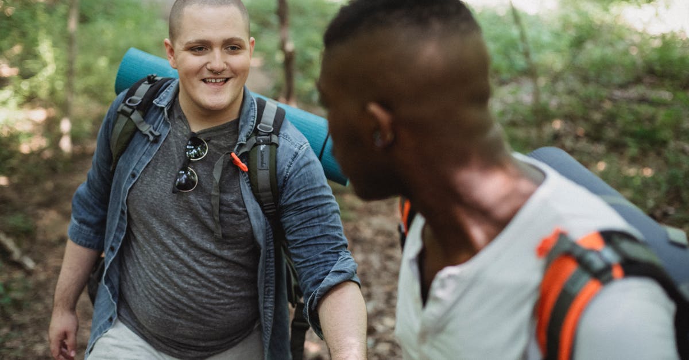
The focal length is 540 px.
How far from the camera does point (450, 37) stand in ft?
3.63

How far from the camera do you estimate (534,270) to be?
1.08m

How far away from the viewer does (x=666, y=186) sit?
575cm

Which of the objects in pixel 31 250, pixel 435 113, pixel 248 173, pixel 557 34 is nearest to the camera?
pixel 435 113

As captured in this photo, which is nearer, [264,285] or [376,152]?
[376,152]

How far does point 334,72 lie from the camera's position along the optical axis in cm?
120

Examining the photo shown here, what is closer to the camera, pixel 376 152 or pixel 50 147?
pixel 376 152

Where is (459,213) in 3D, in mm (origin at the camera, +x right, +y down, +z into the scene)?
(255, 74, 1199)

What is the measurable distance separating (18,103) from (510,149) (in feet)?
23.1

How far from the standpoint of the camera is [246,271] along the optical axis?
2.42 m

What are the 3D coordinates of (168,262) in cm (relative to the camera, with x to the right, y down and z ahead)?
(-78, 36, 238)

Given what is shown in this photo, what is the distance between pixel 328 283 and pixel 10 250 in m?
3.84

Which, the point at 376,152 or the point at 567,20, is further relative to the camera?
the point at 567,20

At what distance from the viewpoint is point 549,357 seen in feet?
3.37

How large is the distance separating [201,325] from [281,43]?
4634mm

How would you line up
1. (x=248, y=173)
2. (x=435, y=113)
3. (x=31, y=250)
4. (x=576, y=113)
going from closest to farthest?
(x=435, y=113) < (x=248, y=173) < (x=31, y=250) < (x=576, y=113)

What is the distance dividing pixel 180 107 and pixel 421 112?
170 centimetres

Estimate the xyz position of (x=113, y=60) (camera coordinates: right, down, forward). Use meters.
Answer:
(-3.76, -1.95, 8.80)

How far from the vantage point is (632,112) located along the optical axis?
7.36 m

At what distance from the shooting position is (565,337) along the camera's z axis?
0.99 m

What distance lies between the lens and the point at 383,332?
4.45 m

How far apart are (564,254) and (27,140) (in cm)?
667

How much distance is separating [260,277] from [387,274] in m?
3.03
